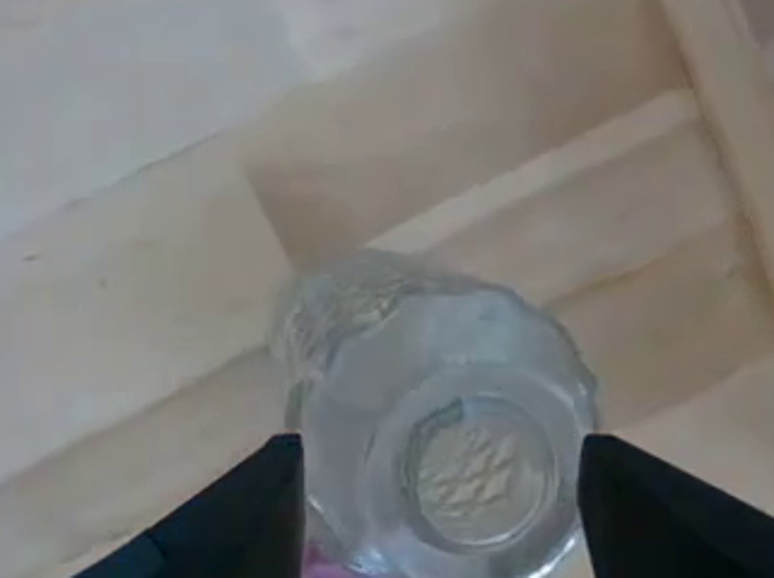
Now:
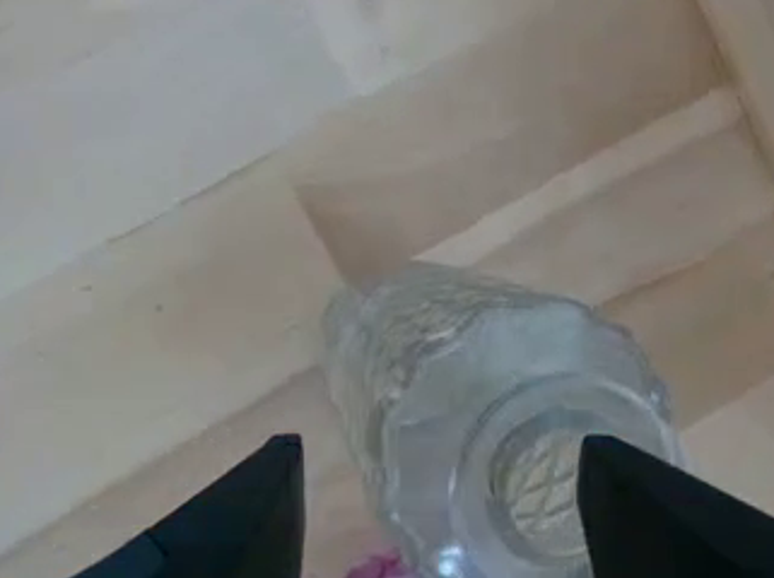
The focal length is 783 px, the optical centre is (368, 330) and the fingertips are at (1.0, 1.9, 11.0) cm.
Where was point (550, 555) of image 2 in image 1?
[465, 543]
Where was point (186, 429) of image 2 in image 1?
[128, 404]
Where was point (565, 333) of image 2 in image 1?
[492, 321]
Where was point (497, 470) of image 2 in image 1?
[412, 455]
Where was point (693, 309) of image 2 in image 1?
[644, 309]
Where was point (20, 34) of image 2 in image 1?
out of view
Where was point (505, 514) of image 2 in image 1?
[417, 500]
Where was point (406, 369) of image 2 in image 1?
[328, 350]
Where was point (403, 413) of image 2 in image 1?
[324, 394]
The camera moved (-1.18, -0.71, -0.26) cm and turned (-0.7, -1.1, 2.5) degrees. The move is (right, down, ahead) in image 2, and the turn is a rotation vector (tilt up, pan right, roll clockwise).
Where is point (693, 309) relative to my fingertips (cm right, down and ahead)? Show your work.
Same point in image 1: (644, 309)
Lens distortion: small
Corrected for the turn = (644, 309) rotated by (0.7, 1.1, -2.5) degrees = (660, 287)
Shift in x = 660 - 693 = -33 px
Pixels from centre = 660 - 368 = 292 px
Depth = (focal length * move right - pixels from centre * move ahead) / shift = (783 * (-1.18) - 292 * (-0.26)) / (-33) = (-923.94 - (-75.92)) / (-33) = -848.02 / (-33) = 25.7 cm
Right of the camera = (x - centre x) * depth / focal length = (693 - 368) * 25.7 / 783 = 10.7 cm
Down from the camera = (y - centre y) * depth / focal length = (309 - 330) * 25.7 / 783 = -0.7 cm
From the fingertips = (right, down, depth) - fingertips = (10.7, -0.7, 25.7) - (1.0, 1.9, 11.0) = (9.7, -2.6, 14.7) cm
Between the fingers? no
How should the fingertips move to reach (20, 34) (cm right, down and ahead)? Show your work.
Same point in image 1: out of view, so can't triangulate
Depth: about 21.4 cm
Right of the camera = (x - centre x) * depth / focal length = (20 - 368) * 21.4 / 783 = -9.5 cm
Down from the camera = (y - centre y) * depth / focal length = (34 - 330) * 21.4 / 783 = -8.1 cm
From the fingertips = (right, down, depth) - fingertips = (-9.5, -8.1, 21.4) - (1.0, 1.9, 11.0) = (-10.5, -10.0, 10.4) cm
Between the fingers? no
